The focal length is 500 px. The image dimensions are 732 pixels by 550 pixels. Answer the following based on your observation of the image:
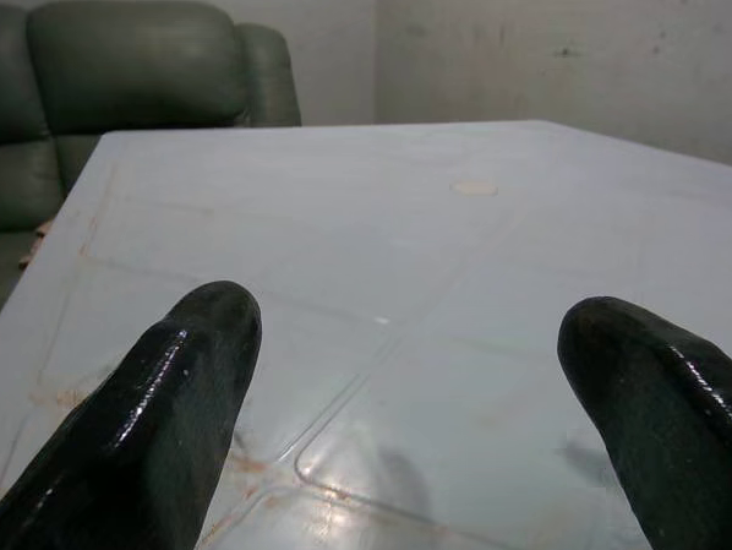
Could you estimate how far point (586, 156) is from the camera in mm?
763

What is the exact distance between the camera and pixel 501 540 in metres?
0.175

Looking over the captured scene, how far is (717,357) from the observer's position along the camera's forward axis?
0.071 metres

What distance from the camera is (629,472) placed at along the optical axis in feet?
0.262

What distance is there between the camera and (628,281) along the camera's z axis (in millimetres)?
348

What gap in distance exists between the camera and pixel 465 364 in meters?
0.262

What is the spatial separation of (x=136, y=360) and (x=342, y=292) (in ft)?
0.855

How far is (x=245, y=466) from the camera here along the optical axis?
204mm

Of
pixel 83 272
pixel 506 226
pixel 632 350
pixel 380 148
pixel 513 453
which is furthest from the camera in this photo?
pixel 380 148

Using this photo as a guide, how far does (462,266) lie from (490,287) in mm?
35

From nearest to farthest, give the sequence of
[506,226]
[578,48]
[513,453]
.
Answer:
[513,453] < [506,226] < [578,48]

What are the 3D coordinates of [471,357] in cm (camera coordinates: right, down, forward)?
(5.7, 4.4, 26.7)

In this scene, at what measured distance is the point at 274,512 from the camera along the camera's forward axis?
18.5cm

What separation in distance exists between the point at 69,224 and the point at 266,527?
363 millimetres

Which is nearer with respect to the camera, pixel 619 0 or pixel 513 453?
pixel 513 453

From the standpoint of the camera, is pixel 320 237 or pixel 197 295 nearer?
pixel 197 295

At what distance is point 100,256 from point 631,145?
0.792m

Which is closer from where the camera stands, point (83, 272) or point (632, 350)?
point (632, 350)

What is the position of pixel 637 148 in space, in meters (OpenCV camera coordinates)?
(0.439, -0.205, 0.789)

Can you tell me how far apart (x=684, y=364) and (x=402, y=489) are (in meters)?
0.146

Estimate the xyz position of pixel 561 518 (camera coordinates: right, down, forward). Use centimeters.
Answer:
(7.2, 9.0, 18.1)

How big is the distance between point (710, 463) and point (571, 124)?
106.3cm

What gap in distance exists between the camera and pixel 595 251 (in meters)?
0.393
